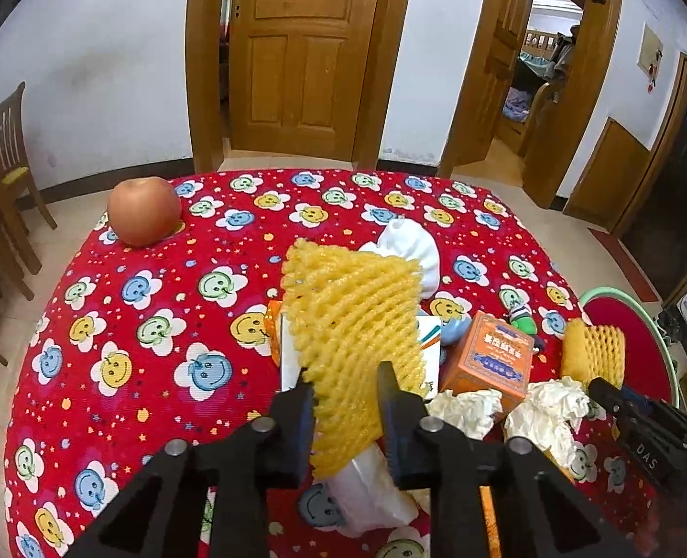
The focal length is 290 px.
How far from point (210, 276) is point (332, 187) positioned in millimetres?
179

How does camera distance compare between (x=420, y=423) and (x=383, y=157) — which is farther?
(x=383, y=157)

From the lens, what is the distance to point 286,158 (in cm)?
162.0

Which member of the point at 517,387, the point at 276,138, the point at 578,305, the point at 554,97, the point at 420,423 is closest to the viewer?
the point at 420,423

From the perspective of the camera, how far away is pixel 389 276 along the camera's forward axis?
0.424 ft

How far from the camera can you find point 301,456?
0.224ft

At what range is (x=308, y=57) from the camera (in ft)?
4.05

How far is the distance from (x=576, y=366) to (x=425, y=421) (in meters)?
0.18

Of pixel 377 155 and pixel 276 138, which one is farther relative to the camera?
pixel 276 138

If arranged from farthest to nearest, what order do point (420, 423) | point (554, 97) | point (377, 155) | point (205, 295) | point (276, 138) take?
point (554, 97)
point (276, 138)
point (377, 155)
point (205, 295)
point (420, 423)

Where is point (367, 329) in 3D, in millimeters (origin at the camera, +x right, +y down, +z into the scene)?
(10, 20, 117)

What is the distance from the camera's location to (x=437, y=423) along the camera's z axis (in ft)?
0.24

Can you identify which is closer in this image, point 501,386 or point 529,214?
point 501,386

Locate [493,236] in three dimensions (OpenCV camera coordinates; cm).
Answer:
(17.4, -5.1, 30.8)

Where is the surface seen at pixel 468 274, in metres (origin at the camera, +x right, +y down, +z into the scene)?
(0.114, -0.005, 0.253)

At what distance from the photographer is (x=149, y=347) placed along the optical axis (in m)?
0.17

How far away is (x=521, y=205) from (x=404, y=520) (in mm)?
2055

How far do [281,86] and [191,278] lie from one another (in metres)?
1.59

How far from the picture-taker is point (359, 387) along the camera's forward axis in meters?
0.11

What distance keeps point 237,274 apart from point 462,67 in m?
1.49

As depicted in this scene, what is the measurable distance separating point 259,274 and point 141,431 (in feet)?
0.48

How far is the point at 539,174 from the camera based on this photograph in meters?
1.71

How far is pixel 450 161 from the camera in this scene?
1491 mm
